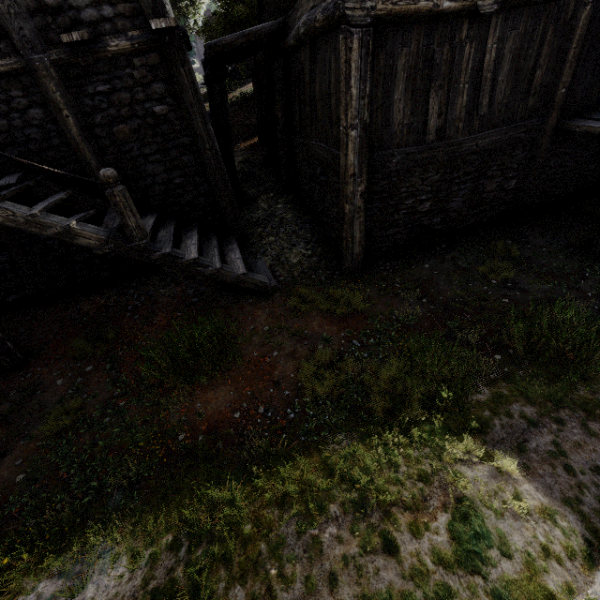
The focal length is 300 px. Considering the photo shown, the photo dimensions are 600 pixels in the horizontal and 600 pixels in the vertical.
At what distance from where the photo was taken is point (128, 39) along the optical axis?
589cm

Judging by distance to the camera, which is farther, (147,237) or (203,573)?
(147,237)

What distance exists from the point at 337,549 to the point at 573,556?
2320 mm

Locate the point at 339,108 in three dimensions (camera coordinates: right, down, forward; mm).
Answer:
(797, -3834, 6000)

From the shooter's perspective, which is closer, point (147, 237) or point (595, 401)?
point (595, 401)

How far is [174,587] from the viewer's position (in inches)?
125

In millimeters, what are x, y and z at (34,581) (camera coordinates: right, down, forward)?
(-3014, 3195, 3402)

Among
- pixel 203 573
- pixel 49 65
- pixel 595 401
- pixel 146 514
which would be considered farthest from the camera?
pixel 49 65

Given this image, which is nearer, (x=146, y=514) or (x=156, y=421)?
(x=146, y=514)

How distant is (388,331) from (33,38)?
8555 mm

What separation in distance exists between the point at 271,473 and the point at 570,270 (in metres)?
7.29

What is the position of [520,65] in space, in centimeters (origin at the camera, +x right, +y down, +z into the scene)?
(461, -490, 626)

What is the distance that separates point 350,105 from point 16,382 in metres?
8.58

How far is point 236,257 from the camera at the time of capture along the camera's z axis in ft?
24.5

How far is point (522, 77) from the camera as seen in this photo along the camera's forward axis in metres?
6.41

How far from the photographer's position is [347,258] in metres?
7.18

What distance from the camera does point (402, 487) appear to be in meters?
3.62

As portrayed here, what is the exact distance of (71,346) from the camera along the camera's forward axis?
640 centimetres

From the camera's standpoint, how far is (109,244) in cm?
574

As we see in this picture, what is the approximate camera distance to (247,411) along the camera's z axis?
490 centimetres

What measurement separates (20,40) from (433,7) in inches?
292

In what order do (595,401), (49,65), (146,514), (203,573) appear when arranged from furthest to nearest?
(49,65) > (595,401) > (146,514) > (203,573)

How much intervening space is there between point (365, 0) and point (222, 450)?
24.7ft
